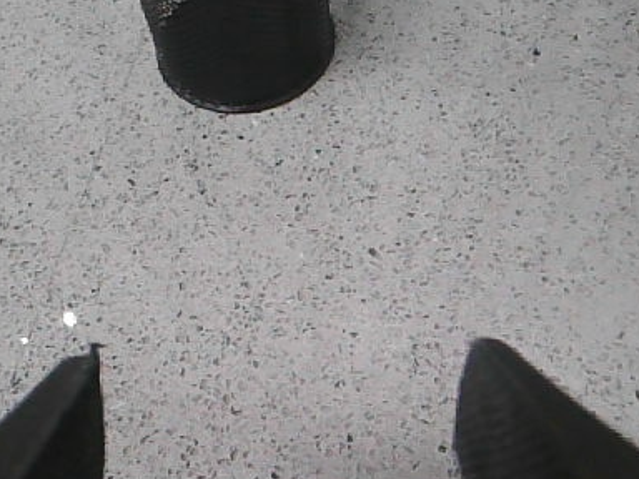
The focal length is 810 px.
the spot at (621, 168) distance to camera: 12.6 in
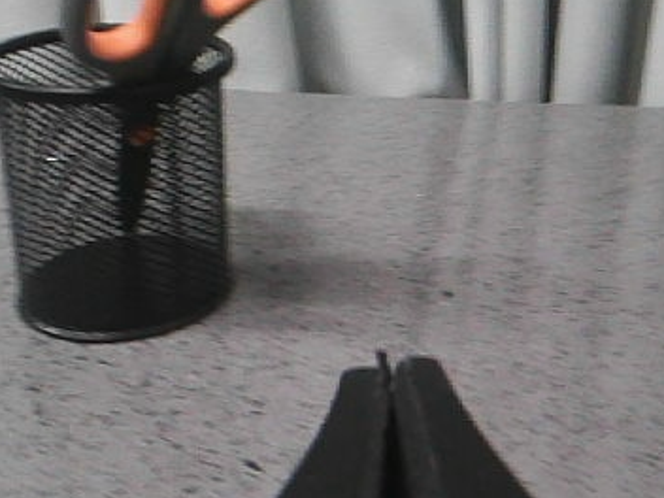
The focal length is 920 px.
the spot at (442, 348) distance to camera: 13.1 in
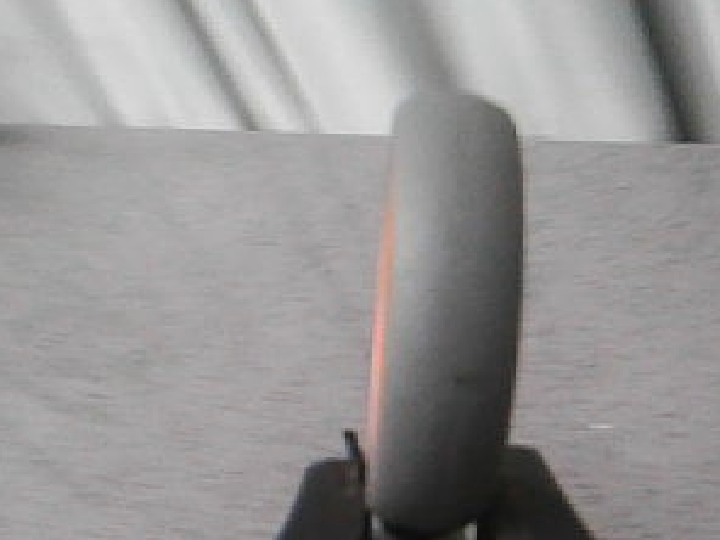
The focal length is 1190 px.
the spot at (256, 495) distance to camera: 22.0 in
